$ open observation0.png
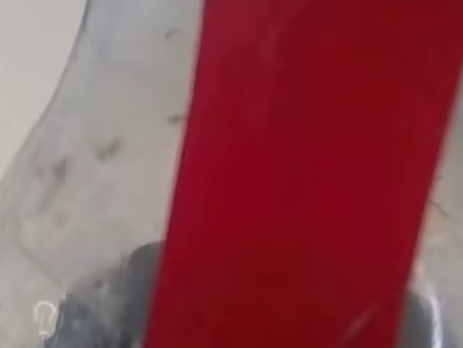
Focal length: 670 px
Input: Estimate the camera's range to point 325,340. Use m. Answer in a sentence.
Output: It's 0.117 meters away.
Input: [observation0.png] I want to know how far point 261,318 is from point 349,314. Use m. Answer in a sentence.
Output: That's roughly 0.016 meters.
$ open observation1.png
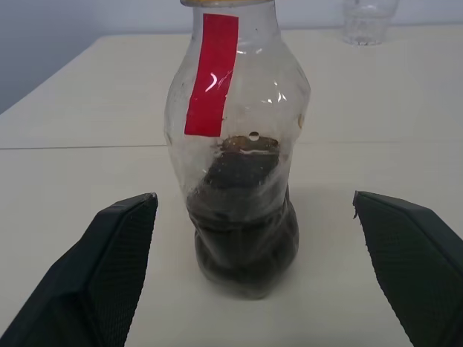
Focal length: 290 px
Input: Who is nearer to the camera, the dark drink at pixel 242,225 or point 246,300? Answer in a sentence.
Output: The nearer one is the dark drink at pixel 242,225.
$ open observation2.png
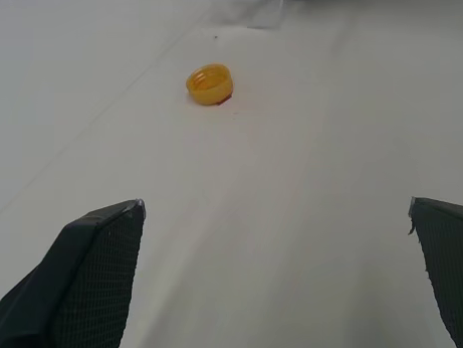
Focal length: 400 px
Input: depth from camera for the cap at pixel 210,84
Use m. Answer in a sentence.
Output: It's about 0.286 meters away.
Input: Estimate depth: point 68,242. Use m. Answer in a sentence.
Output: Its depth is about 0.072 meters.
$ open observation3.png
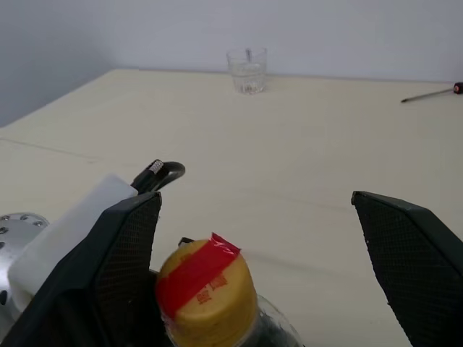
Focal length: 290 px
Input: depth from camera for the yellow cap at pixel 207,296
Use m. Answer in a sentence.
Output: The depth is 0.081 meters.
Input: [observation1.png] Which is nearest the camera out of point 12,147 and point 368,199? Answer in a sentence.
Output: Point 368,199 is closest.
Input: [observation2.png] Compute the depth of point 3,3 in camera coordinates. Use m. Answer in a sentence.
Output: That's 0.476 meters.
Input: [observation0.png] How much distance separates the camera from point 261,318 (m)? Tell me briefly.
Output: About 0.121 meters.
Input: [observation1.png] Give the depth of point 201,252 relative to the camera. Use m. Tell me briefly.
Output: Roughly 0.157 meters from the viewpoint.
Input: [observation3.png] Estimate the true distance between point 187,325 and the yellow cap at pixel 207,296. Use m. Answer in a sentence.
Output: The distance is about 0.009 meters.
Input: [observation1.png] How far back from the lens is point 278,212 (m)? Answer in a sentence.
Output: Point 278,212 sits about 0.141 meters away.
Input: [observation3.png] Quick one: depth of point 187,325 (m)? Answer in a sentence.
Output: It's roughly 0.079 meters from the lens.
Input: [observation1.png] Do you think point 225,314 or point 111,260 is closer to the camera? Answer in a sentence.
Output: It's point 111,260.
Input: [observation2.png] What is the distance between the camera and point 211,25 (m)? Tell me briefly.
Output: Roughly 0.344 meters.
